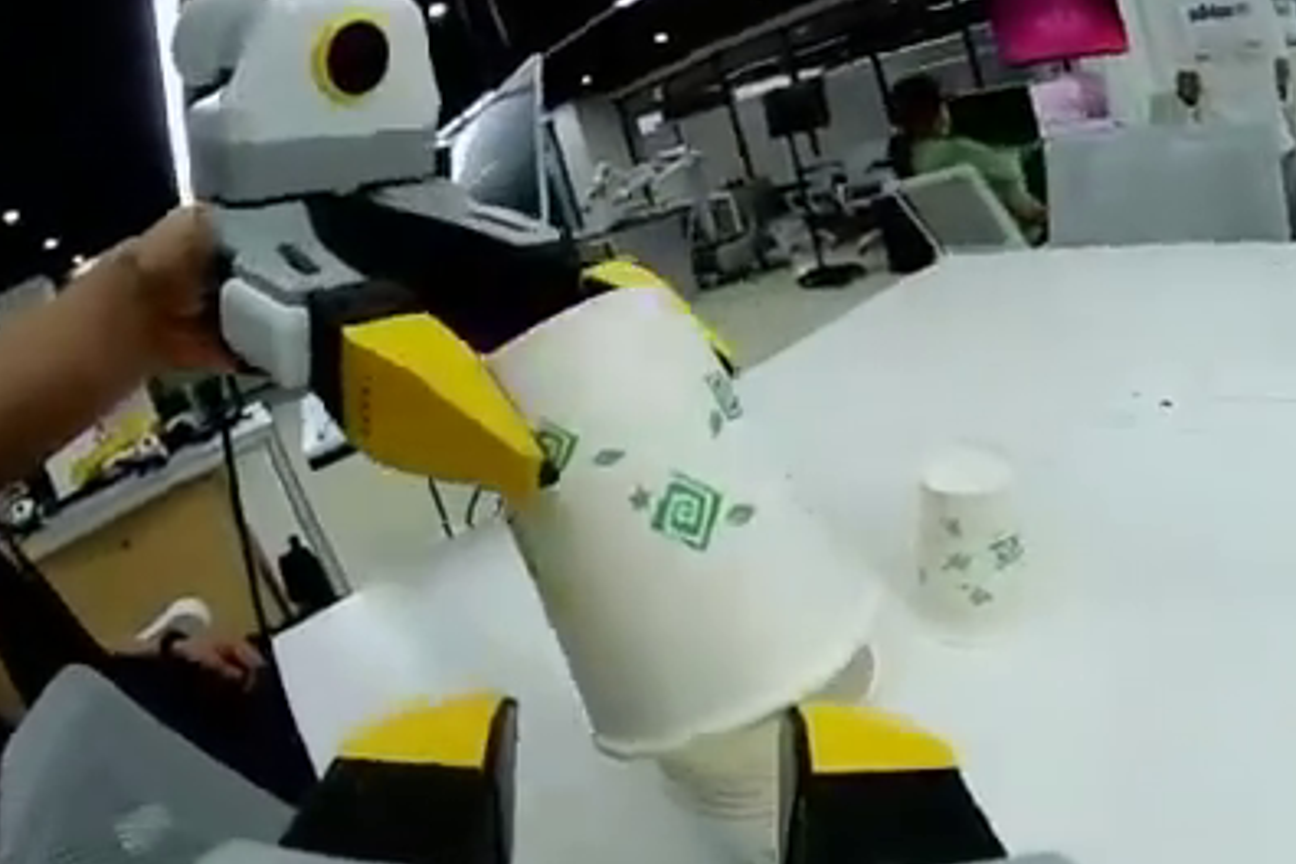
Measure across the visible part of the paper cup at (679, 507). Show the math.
Physical size: about 5.5 cm
Edges: (531, 568), (776, 469)
Apparent size = sqrt((776 - 531)^2 + (568 - 469)^2) = 264 px
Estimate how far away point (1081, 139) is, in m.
0.954
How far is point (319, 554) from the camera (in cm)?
187.3
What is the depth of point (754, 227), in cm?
497.4
